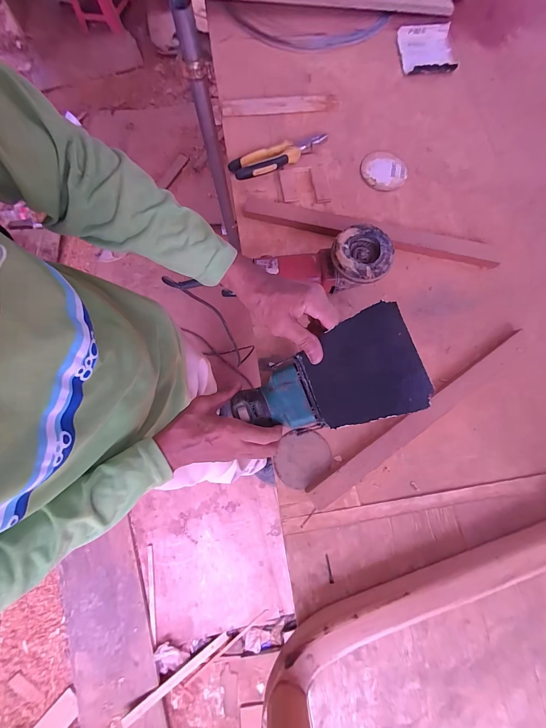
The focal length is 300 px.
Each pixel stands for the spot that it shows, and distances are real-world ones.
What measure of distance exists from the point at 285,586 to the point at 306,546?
1015 millimetres

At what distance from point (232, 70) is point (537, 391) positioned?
2.892ft

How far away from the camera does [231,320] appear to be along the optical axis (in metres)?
1.487

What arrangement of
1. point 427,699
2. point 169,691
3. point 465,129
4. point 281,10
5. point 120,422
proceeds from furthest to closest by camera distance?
point 169,691 → point 281,10 → point 465,129 → point 427,699 → point 120,422

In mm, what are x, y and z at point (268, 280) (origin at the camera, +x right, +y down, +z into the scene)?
(-5, -98, 355)

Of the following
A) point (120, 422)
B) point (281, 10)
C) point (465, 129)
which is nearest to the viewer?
point (120, 422)

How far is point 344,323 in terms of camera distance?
34.2 centimetres

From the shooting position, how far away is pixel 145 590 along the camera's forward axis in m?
1.212

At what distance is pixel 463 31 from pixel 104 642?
2162 millimetres

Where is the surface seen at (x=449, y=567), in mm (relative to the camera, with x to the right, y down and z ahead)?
(249, 287, 424)

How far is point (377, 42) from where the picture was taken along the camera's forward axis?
67.1 cm

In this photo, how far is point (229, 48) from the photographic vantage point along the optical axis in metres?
0.659

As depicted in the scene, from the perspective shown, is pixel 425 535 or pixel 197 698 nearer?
pixel 425 535

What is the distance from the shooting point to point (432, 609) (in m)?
0.402

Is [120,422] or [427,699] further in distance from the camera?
[427,699]

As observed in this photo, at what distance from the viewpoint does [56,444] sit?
269 mm

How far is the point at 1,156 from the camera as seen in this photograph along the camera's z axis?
0.226 m

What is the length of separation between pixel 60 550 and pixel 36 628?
137.3cm

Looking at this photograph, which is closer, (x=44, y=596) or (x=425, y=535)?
(x=425, y=535)

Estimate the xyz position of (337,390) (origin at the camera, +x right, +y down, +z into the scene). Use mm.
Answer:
(79, 32, 365)

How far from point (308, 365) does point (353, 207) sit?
1.161ft

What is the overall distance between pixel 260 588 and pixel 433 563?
41.96 inches

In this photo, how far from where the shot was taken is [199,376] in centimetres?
66.8
